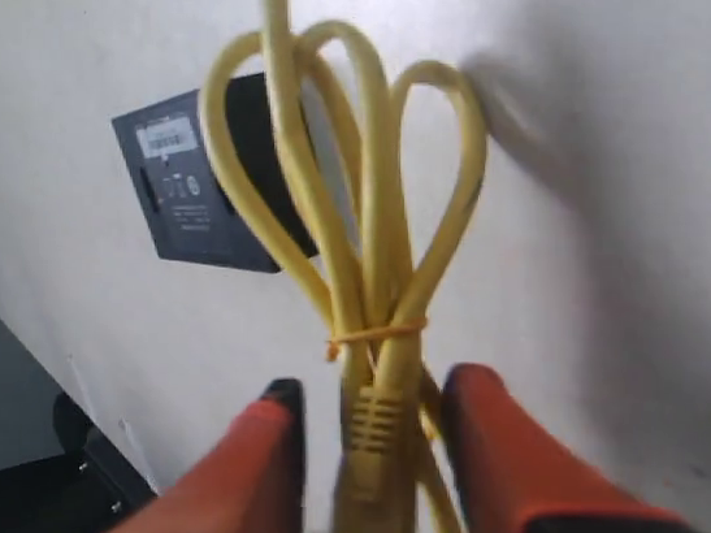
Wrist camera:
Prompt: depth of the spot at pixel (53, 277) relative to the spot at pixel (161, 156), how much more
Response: 0.325m

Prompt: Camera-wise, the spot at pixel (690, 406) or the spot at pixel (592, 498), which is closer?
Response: the spot at pixel (592, 498)

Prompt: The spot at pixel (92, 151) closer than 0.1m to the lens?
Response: no

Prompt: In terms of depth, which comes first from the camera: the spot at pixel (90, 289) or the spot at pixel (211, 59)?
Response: the spot at pixel (211, 59)

